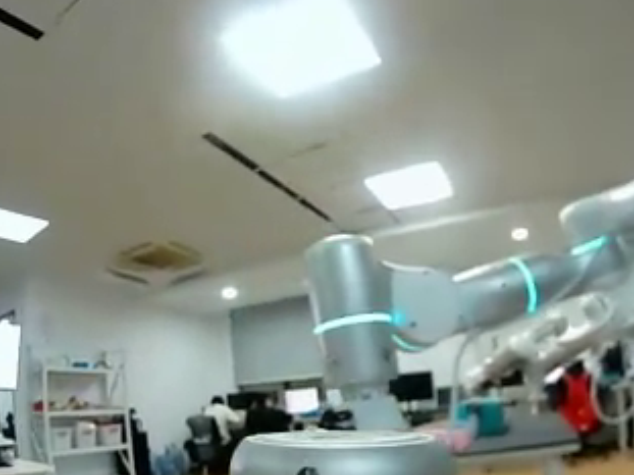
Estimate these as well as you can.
Judging from the image, how far is pixel column 206, row 123 from pixel column 508, row 7? Report lengths in m.
=> That's roughly 1.82 m.
Relative to the camera, is pixel column 508, row 7 farther off than pixel column 184, row 317? (yes/no)
=> No.
whether pixel column 100, row 321 is farther from the viewer than pixel column 206, row 123
(yes/no)
=> Yes.
Would pixel column 153, row 345 be more than 3 m from the camera in this shot? (yes/no)
=> Yes.
